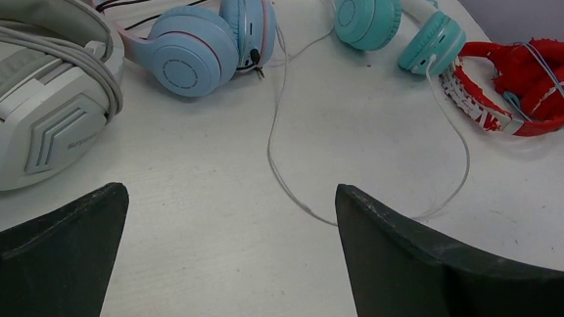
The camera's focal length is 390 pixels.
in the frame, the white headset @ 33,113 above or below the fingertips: above
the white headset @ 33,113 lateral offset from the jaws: 121 mm left
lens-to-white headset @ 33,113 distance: 229 mm
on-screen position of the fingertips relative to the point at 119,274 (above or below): above
